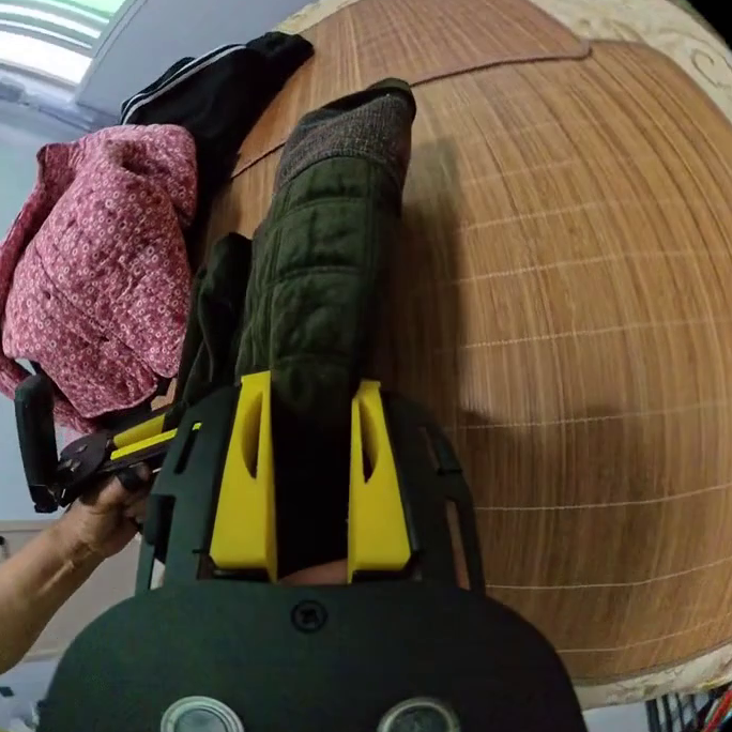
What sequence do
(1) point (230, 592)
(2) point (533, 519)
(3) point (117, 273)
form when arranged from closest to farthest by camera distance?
1. (1) point (230, 592)
2. (2) point (533, 519)
3. (3) point (117, 273)

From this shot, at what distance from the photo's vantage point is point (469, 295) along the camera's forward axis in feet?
0.862

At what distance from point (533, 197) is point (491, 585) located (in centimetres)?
35.2

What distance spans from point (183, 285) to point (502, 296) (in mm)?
456

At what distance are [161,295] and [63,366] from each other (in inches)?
9.33

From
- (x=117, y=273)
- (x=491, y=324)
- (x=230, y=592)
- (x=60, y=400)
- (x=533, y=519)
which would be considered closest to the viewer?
(x=230, y=592)

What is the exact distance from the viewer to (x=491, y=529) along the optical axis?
21.7 centimetres

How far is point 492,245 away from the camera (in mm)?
259

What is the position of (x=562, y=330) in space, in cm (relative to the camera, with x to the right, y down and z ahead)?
(16.3, -3.2, 22.2)

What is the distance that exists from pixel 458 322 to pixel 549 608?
26.3 centimetres

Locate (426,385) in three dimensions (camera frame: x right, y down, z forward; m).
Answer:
(0.054, 0.017, 0.266)

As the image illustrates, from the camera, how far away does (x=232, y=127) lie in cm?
47.6

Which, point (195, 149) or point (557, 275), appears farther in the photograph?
point (195, 149)

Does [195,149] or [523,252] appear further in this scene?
[195,149]

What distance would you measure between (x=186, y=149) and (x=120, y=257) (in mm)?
252

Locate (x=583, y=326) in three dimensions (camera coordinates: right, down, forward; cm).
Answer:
(18.1, -3.5, 21.4)

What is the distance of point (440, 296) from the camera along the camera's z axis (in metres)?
0.275

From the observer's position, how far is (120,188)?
0.285 m

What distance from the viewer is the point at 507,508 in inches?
8.46

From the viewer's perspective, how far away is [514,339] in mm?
239

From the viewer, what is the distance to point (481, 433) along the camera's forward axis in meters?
0.238

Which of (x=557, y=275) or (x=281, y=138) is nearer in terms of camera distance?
(x=557, y=275)

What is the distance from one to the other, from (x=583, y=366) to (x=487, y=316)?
9.2cm
